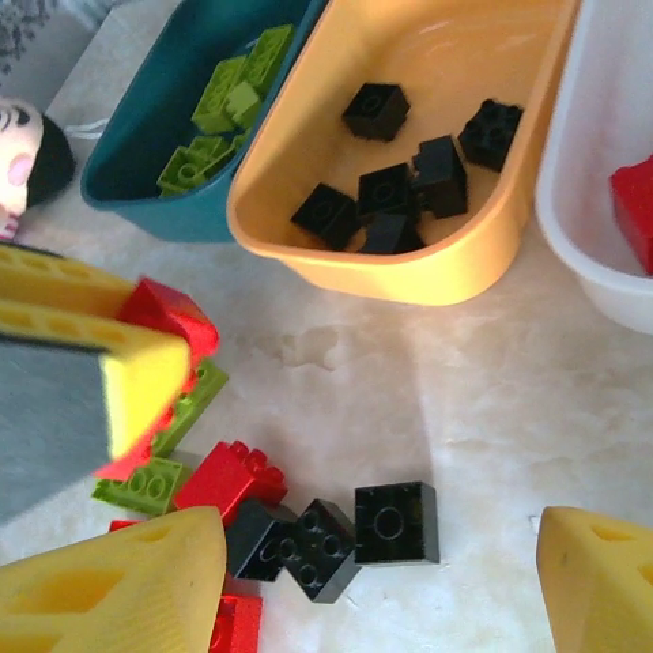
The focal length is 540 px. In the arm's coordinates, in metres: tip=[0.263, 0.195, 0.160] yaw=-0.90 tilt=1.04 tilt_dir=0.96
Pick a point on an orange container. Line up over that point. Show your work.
Orange container: at (455, 53)
Spot straight below the gripper: (542, 590)
Gap right in the picture ≈ -0.004 m
Gap up in the picture ≈ 0.330 m
Picture right, in the arm's axes = (cos(yaw), sin(yaw)) = (cos(-0.90), sin(-0.90)) = (0.622, -0.783)
Picture up, in the arm's axes = (-sin(yaw), cos(yaw)) = (0.783, 0.622)
Move = gap right × picture right + gap up × picture up = -0.004 × (0.622, -0.783) + 0.330 × (0.783, 0.622) = (0.256, 0.208) m
New position = tip + move = (0.263, 0.195) + (0.256, 0.208) = (0.519, 0.403) m
Distance to move = √(0.256² + 0.208²) = 0.330 m
Lined up to begin with (within 0.02 m)? 0.330 ≥ 0.02, so no
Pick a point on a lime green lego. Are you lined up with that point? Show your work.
Lime green lego: at (147, 493)
Spot straight below the gripper: (542, 590)
Gap right in the picture ≈ -0.207 m
Gap up in the picture ≈ 0.056 m
Picture right, in the arm's axes = (cos(yaw), sin(yaw)) = (cos(-0.90), sin(-0.90)) = (0.622, -0.783)
Picture up, in the arm's axes = (-sin(yaw), cos(yaw)) = (0.783, 0.622)
Move = gap right × picture right + gap up × picture up = -0.207 × (0.622, -0.783) + 0.056 × (0.783, 0.622) = (-0.085, 0.197) m
New position = tip + move = (0.263, 0.195) + (-0.085, 0.197) = (0.178, 0.392) m
Distance to move = √((-0.085)² + 0.197²) = 0.215 m
Lined up (within 0.02 m)? 0.215 ≥ 0.02, so no
